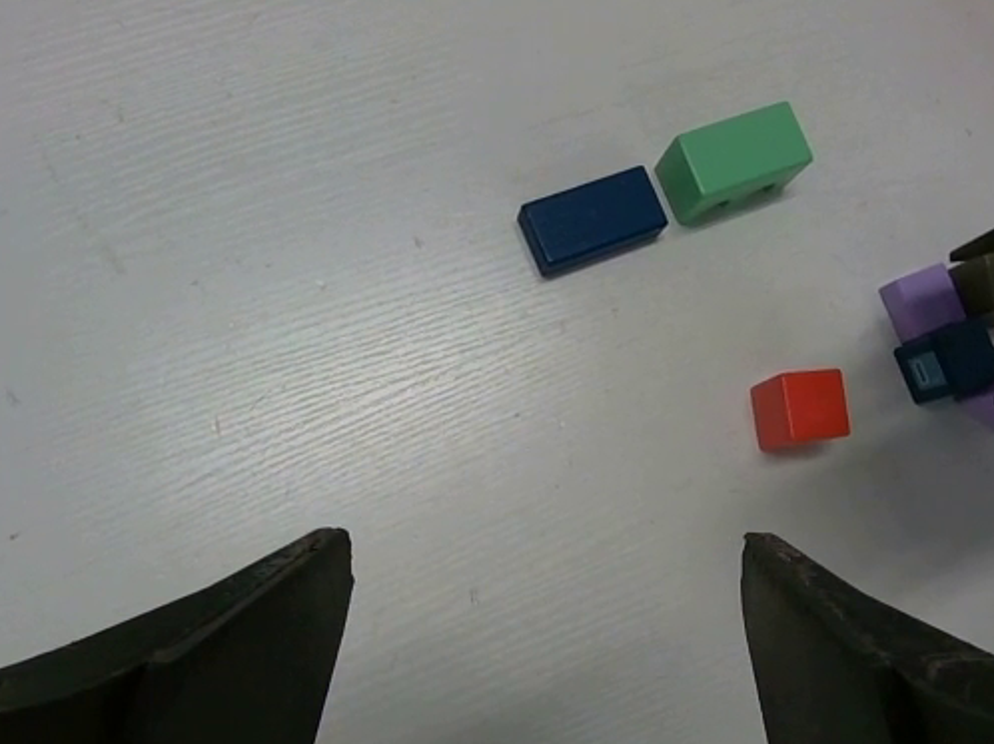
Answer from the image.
[request] Planning a pinch grasp on the purple block at (x=925, y=302): how wide is it?
[reply] 3.3 centimetres
[request] need width of the small blue block at (x=581, y=224)
[reply] 3.3 centimetres
[request] the red block at (x=799, y=407) broader than 6 centimetres
True or false?
[reply] False
[request] The green block at (x=737, y=158) — depth?
[reply] 33.8 centimetres
